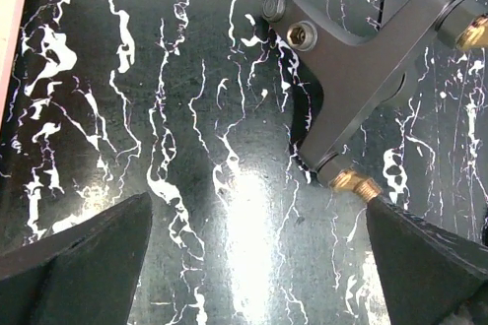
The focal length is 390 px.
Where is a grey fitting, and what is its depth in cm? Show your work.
Pixel: (300, 33)
Opposite edges: (302, 21), (302, 50)
Size in the image = 50 − 21 = 29 px
Actual size ≈ 2.2 cm
Distance = focal length × actual size / size in the image = 390 × 2.2 / 29 = 29.6 cm
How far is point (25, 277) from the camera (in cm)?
7.1
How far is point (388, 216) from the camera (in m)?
0.124
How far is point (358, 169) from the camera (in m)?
0.366
